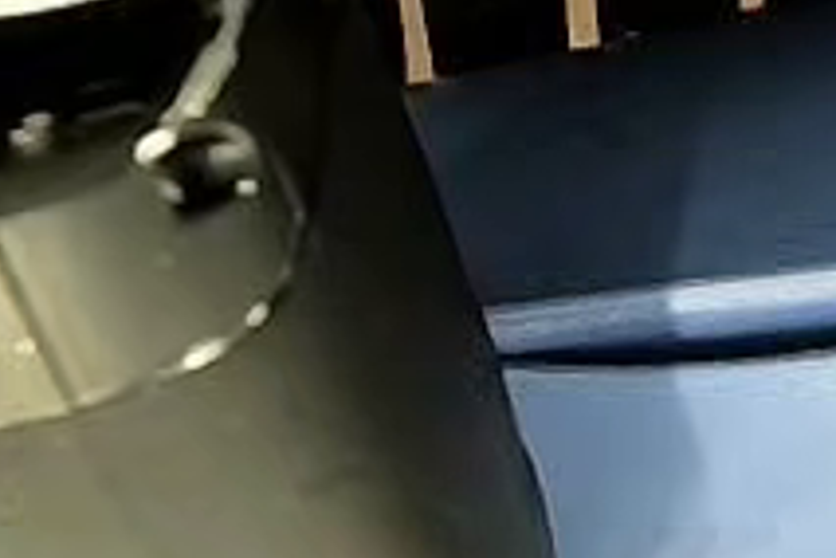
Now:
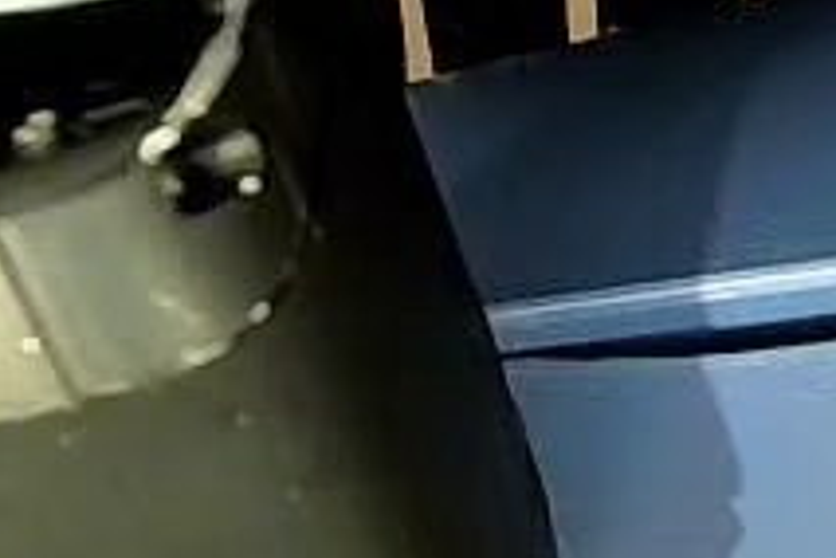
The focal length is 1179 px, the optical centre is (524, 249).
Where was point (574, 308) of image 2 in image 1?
moved
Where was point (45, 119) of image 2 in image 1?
on the gripper
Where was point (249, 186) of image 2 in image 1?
on the gripper
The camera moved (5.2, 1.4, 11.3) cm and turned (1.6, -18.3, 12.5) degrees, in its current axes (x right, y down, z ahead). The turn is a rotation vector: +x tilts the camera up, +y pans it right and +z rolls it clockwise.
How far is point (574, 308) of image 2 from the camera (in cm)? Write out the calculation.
Same point in image 1: it moved, so can't triangulate
Depth ≈ 8.3 cm
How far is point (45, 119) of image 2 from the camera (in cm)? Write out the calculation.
Same point in image 1: it moves with the camera, so can't triangulate
Depth ≈ 5.7 cm
